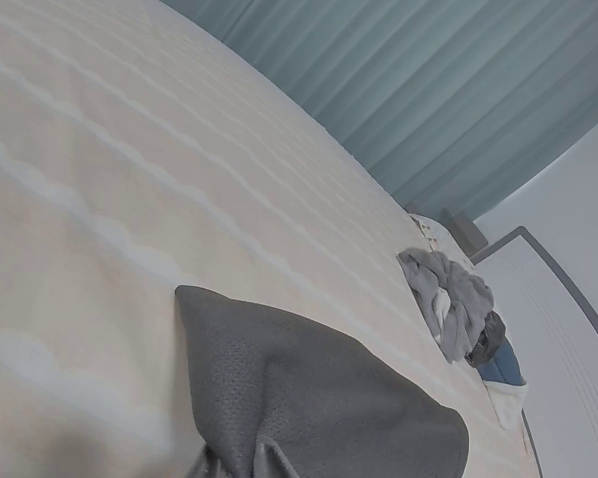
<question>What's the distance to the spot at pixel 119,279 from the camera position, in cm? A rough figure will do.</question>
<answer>12 centimeters.</answer>
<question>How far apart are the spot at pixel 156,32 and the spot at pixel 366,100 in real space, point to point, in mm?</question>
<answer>1187 millimeters.</answer>
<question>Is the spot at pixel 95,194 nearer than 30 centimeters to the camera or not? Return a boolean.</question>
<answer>True</answer>
